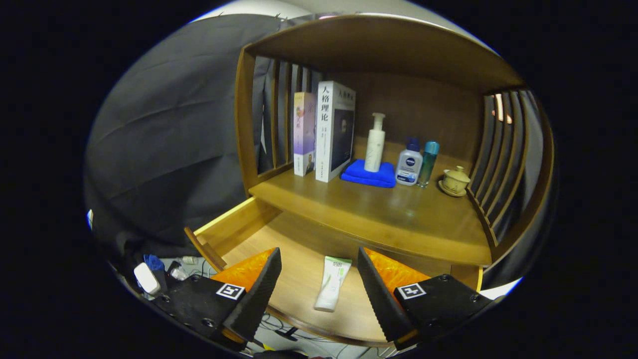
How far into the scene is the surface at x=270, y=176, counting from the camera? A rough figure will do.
40 centimetres
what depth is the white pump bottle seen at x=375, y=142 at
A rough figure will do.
40 centimetres
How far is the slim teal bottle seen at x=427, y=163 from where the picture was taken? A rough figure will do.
36 centimetres
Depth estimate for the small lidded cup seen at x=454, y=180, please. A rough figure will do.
33 centimetres
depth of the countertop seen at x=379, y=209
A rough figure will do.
30 centimetres
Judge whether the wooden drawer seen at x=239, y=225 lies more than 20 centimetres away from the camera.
yes
